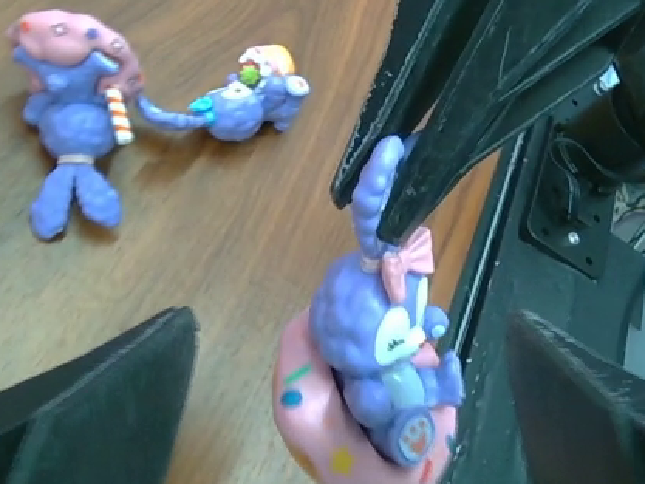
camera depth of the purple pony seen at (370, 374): 6.0 in
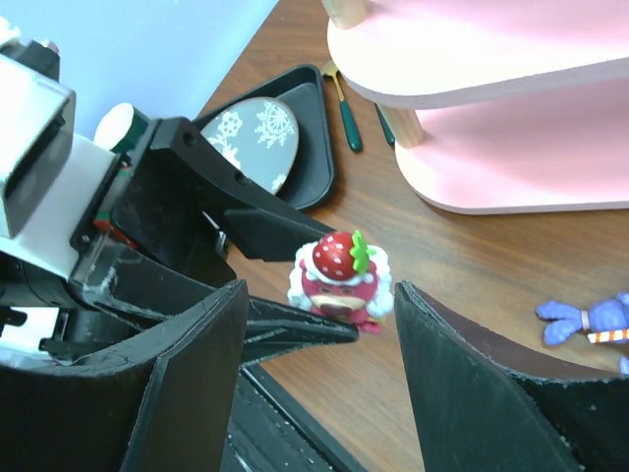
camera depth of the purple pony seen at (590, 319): 11.5 in
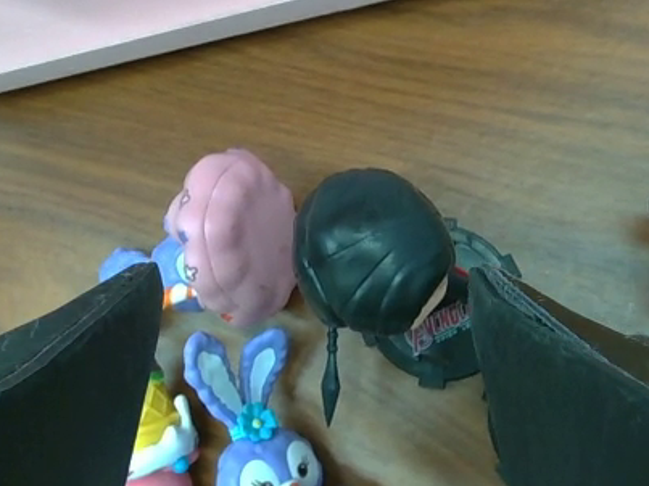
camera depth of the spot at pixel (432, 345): 8.7 in
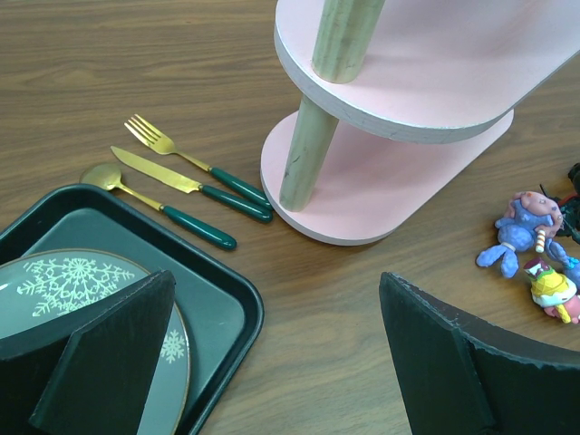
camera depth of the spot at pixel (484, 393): 2.8 in
